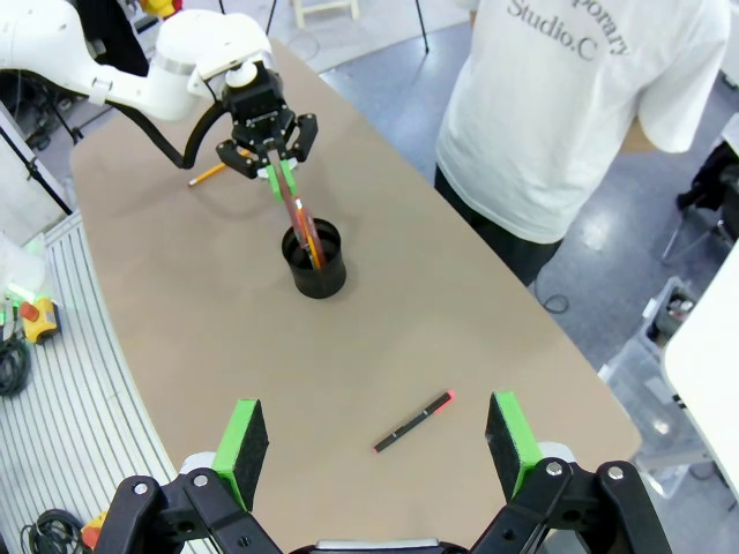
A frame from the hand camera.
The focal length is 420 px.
true distance the surface at (560, 287) to the surface at (441, 227)	3.9 feet.
viewer distance to the surface at (687, 488)	4.1 feet.
real distance the surface at (295, 356) to the surface at (501, 356)	1.0 feet.
the surface at (560, 287) depth from viewpoint	5.4 feet.
closest between the surface at (395, 44) and the surface at (295, 356)	The surface at (295, 356).
distance from camera to the surface at (703, 120)	7.0 feet.
